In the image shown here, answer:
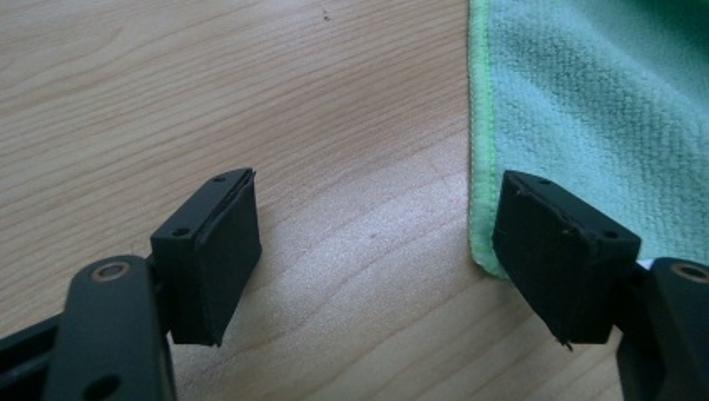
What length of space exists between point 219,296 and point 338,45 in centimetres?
10.4

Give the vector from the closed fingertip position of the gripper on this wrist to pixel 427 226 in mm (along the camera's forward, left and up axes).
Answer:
(2, -17, -12)

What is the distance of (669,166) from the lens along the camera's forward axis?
0.103 metres

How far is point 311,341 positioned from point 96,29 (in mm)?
141

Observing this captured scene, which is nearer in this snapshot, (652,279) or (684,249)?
(652,279)

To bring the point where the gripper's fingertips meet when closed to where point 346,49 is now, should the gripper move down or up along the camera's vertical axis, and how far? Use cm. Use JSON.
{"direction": "up", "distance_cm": 5.3}

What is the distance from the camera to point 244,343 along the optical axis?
9.6cm

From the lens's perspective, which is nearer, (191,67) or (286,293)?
(286,293)

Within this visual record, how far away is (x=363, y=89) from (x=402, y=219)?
0.051 metres

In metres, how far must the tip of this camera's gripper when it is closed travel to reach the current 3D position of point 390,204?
0.010

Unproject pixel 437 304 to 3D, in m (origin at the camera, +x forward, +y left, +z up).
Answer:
(0.101, -0.023, -0.029)

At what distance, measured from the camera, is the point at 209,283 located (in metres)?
0.068

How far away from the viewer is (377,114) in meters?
0.125

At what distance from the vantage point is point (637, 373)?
2.48 inches

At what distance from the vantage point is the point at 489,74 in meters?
0.128

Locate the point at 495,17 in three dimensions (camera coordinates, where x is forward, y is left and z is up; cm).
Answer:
(14.1, -5.5, 7.2)

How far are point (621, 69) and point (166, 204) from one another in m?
0.150

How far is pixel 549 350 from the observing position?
0.317 feet

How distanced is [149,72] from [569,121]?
14.4 centimetres

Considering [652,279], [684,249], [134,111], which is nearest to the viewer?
[652,279]

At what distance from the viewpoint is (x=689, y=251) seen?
9.6cm

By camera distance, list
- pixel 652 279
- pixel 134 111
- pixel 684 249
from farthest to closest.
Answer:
1. pixel 134 111
2. pixel 684 249
3. pixel 652 279

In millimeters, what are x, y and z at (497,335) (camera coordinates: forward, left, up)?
(98, -39, -36)

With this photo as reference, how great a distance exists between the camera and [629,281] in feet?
0.215

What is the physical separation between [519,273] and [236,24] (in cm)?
13.2

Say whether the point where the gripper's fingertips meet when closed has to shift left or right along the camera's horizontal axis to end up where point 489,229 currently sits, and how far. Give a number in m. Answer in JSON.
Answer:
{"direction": "right", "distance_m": 0.035}

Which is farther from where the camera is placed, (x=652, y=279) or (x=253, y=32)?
(x=253, y=32)
